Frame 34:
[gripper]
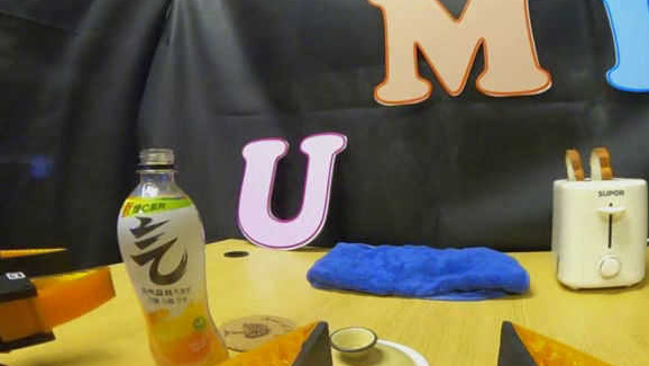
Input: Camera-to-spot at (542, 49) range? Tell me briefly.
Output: It's about 0.577 m away.
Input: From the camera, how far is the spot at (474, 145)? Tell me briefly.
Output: The depth is 0.662 m.
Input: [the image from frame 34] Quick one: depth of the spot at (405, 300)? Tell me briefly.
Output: Somewhere near 0.444 m.
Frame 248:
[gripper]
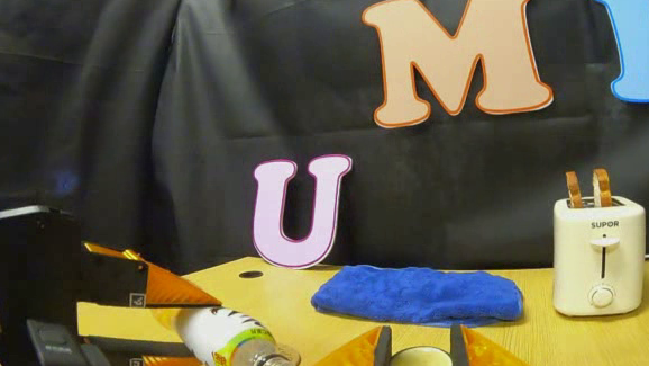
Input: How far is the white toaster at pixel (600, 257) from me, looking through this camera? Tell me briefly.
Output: I'd say 0.328 m.
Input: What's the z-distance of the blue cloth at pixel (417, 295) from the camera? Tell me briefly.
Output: About 0.502 m.
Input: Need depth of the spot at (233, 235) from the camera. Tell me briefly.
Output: Roughly 1.022 m from the viewpoint.
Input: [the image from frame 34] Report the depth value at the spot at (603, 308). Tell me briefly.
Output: It's about 0.298 m away.
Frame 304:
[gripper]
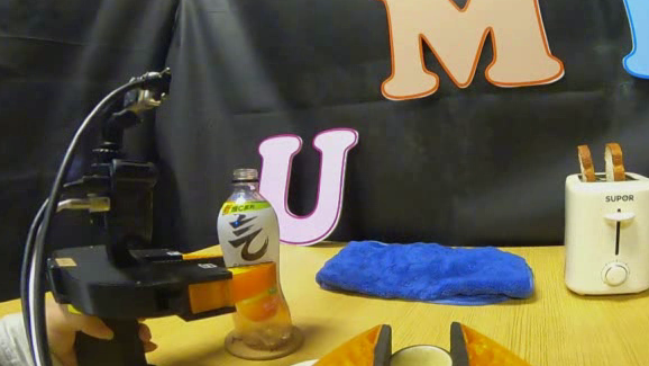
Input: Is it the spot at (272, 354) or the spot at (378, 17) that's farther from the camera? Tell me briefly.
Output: I'd go with the spot at (378, 17).
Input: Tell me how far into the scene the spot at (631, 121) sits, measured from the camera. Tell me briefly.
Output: About 0.460 m from the camera.
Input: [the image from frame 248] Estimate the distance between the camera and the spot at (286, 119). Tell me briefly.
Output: The spot at (286, 119) sits about 0.913 m away.
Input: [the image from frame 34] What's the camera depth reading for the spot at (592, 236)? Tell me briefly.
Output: 0.347 m from the camera.
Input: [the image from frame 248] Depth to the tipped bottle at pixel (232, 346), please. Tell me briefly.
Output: About 0.222 m.
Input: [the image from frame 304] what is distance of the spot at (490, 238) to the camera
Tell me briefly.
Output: 0.665 m, roughly.
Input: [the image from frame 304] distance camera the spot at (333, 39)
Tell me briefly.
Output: It's 0.805 m away.
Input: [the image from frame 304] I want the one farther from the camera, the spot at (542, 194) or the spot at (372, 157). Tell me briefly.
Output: The spot at (372, 157), I'd say.
